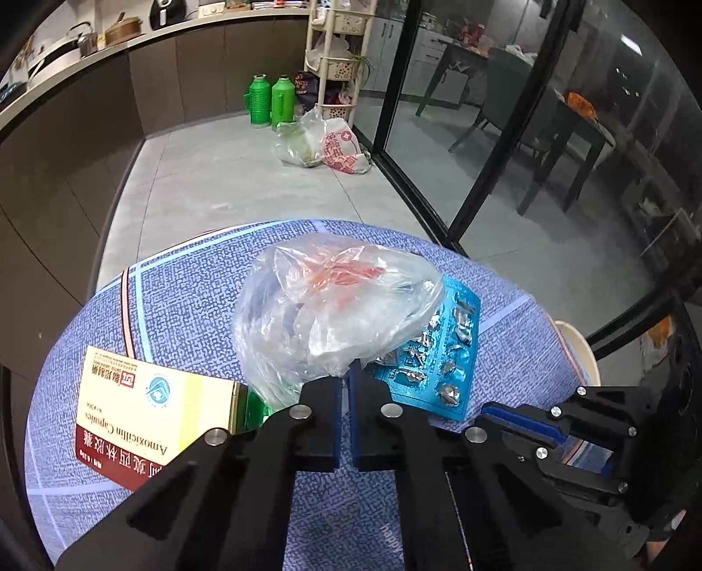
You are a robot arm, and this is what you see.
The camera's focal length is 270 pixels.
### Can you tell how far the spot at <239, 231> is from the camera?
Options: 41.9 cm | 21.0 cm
21.0 cm

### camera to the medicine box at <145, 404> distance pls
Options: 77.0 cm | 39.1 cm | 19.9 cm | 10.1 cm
10.1 cm

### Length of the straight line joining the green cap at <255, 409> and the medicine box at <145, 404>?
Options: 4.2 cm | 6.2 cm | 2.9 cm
6.2 cm

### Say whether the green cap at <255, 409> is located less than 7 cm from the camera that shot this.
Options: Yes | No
No

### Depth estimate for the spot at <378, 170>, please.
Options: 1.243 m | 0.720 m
1.243 m

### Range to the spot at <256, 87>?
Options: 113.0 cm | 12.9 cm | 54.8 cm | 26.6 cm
113.0 cm

